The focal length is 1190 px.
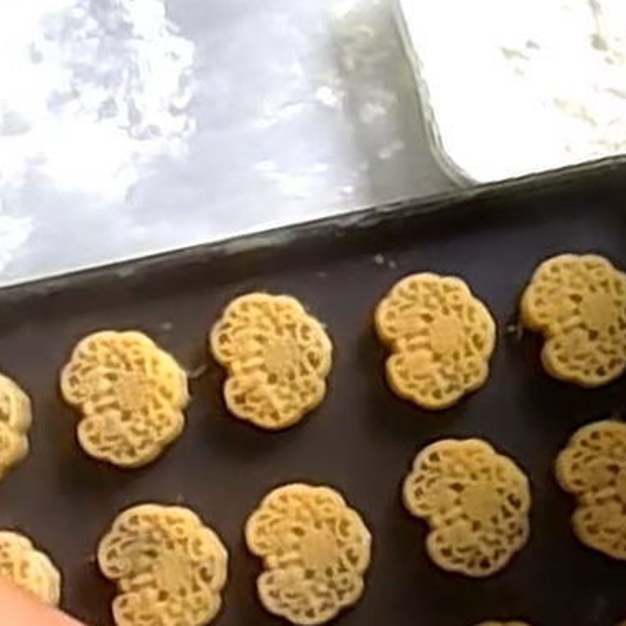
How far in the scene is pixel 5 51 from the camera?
65.6 centimetres

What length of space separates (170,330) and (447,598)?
0.18 m

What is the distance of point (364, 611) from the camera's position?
54.0 cm

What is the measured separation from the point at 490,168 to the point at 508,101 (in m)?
0.05

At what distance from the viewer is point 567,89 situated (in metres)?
0.62

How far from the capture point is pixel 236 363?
0.54 metres

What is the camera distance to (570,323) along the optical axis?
0.54 m

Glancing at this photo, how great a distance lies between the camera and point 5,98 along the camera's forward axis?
0.65m

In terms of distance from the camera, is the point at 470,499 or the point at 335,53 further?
the point at 335,53

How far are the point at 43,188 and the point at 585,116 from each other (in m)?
0.29

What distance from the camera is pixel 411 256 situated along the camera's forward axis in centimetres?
57.0

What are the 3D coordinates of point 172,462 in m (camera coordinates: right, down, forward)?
(-0.066, 0.070, 0.562)

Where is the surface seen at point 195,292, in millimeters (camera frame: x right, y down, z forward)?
(-56, -10, 566)

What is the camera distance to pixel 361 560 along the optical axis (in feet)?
1.74

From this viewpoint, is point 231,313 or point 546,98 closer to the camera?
point 231,313

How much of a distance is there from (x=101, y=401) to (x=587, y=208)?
24.3cm

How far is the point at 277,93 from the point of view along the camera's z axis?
2.128 feet

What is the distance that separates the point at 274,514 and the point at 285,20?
0.915 ft

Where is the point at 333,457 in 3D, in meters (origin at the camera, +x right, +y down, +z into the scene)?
(0.010, 0.068, 0.559)
